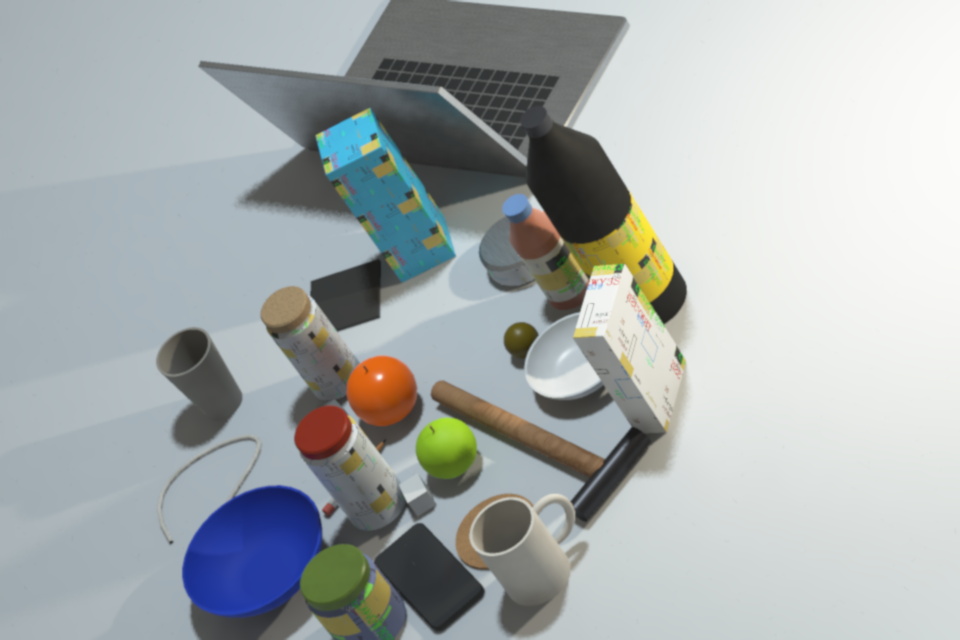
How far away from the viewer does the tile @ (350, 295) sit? From the viewpoint of this photo, the tile @ (350, 295) is 4.21 m away.
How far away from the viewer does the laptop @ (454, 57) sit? From the viewpoint of this photo, the laptop @ (454, 57) is 4.38 m away.
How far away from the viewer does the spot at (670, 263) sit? From the viewpoint of this photo, the spot at (670, 263) is 3.96 m away.
